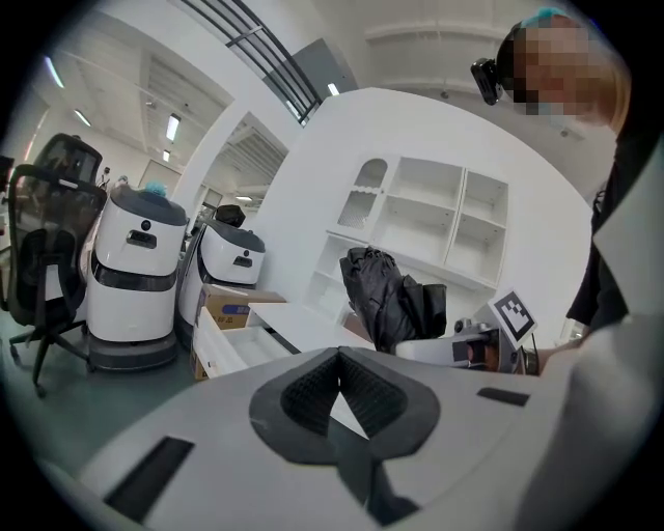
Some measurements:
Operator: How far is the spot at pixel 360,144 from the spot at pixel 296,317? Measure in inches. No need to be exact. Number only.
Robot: 63
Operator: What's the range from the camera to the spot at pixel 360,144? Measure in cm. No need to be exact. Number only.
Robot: 127
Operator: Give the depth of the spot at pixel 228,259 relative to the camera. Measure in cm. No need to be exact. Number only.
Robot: 102
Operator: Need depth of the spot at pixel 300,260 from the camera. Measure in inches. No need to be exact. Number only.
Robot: 52
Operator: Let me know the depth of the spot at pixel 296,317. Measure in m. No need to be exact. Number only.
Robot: 0.75
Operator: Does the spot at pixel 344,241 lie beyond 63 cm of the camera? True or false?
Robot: true
